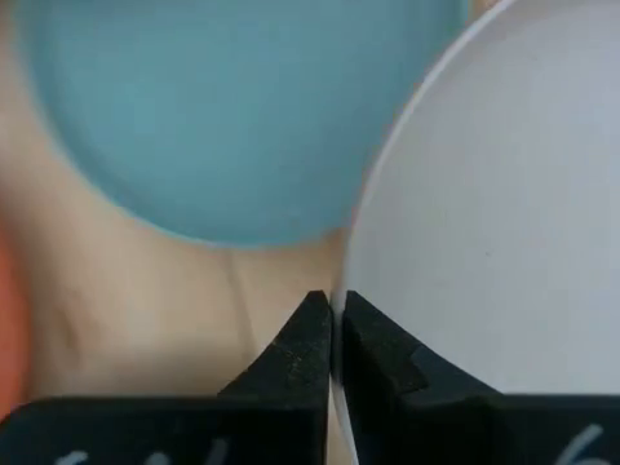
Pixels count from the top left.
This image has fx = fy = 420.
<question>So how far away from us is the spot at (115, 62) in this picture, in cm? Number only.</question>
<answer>19.0</answer>
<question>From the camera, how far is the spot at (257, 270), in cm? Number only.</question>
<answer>20.2</answer>
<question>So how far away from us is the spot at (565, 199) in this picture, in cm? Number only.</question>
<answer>13.6</answer>
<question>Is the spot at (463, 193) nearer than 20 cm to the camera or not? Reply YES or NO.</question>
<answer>YES.</answer>
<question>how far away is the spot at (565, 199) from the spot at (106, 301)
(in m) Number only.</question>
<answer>0.197</answer>
